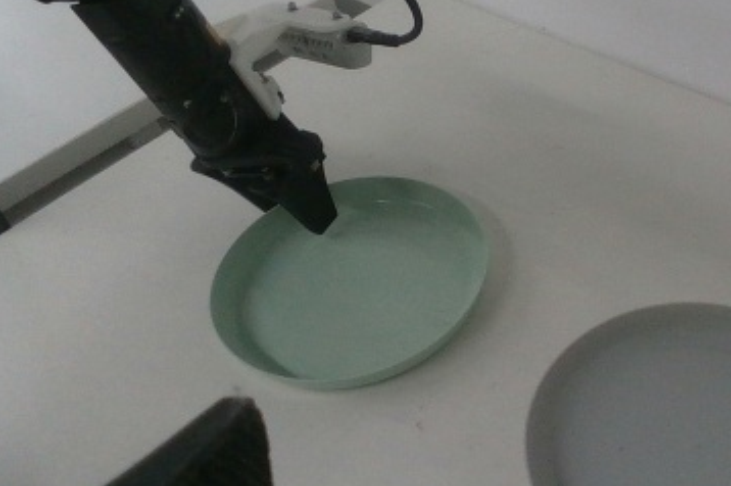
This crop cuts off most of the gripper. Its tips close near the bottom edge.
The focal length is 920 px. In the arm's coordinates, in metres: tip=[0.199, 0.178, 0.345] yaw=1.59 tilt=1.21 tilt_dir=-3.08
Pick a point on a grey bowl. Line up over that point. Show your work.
Grey bowl: pixel (727, 450)
Going straight down, the gripper lands: below the picture
Offset right in the picture ≈ 0.082 m
Offset up in the picture ≈ 0.230 m
Picture right, in the arm's axes = (cos(yaw), sin(yaw)) = (cos(1.59), sin(1.59)) = (-0.019, 1.000)
Picture up, in the arm's axes = (-sin(yaw), cos(yaw)) = (-1.000, -0.019)
Move = offset right * picture right + offset up * picture up = 0.082 * (-0.019, 1.000) + 0.230 * (-1.000, -0.019) = (-0.232, 0.078) m
Target = tip + move = (0.199, 0.178) + (-0.232, 0.078) = (-0.033, 0.256) m
Length of the move = sqrt((-0.232)^2 + 0.078^2) = 0.245 m
Lined up before the move (within 0.02 m)? 0.245 >= 0.02, so no
